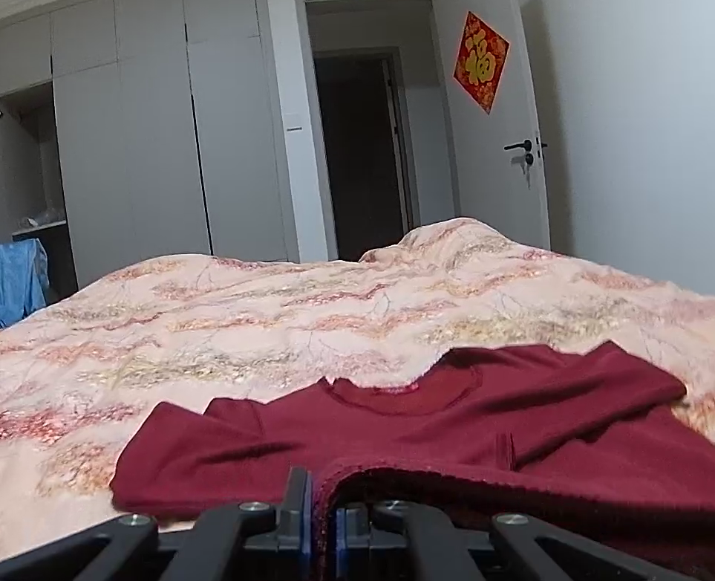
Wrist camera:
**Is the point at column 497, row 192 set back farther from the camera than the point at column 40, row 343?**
yes

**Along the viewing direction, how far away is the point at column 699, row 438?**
About 1.2 feet.

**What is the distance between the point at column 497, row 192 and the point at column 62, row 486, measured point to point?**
I'd say 8.8 feet.

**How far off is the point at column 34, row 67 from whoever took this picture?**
Depth: 9.0 feet.

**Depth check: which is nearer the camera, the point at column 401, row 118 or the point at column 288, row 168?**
The nearer one is the point at column 288, row 168.

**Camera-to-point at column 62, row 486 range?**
Around 1.4 feet.

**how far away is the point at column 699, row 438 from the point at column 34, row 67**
Estimated: 11.7 feet.

